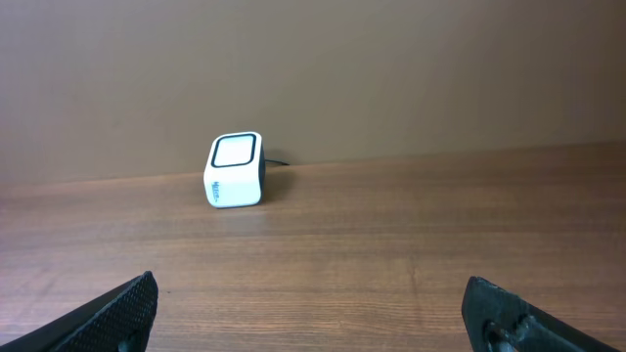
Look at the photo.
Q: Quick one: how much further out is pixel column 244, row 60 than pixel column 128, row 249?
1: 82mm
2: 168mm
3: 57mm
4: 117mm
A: 4
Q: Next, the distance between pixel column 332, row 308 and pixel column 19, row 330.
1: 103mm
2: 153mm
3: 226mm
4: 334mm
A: 4
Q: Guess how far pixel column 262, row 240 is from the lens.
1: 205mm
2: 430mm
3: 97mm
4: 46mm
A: 2
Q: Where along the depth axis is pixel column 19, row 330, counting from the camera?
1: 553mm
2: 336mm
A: 2
